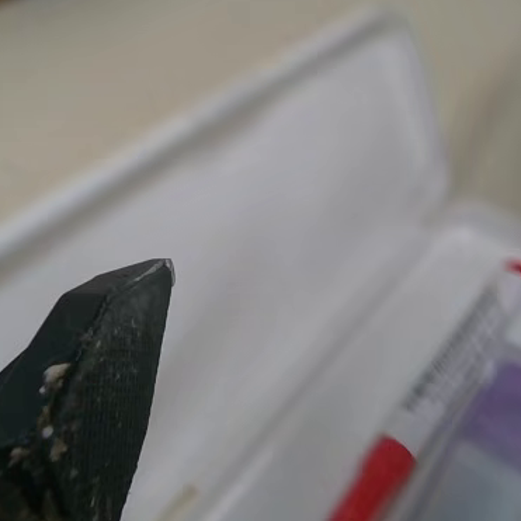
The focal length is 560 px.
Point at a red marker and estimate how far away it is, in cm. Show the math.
Position in the image: (391, 461)
Edge pixels: (411, 389), (448, 414)
Size in the image = √((448 - 411)² + (414 - 389)²) = 45 px
Real size ≈ 1.4 cm
Distance = focal length × real size / size in the image = 560 × 1.4 / 45 = 17.4 cm
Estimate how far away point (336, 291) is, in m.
0.211
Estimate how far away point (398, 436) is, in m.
0.175
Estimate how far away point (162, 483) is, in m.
0.163
